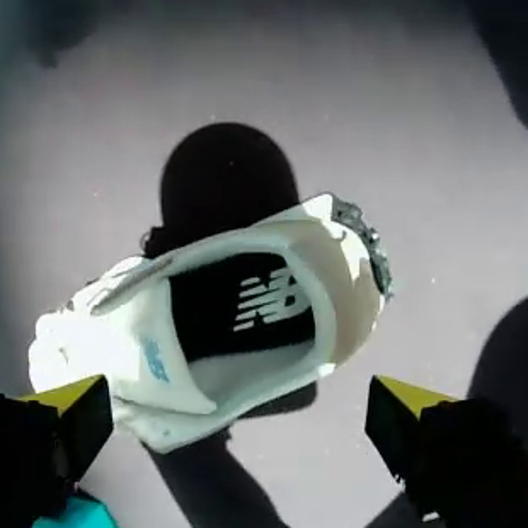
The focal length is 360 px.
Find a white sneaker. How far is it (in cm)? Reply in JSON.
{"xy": [252, 288], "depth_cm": 21.6}
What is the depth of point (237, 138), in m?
0.251
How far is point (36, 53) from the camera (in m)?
0.304
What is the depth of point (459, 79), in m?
0.201
